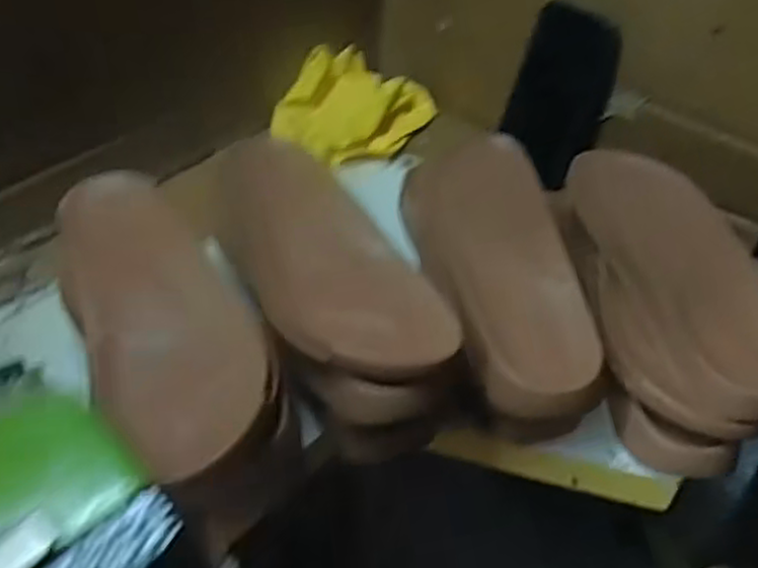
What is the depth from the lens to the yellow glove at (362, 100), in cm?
77.7
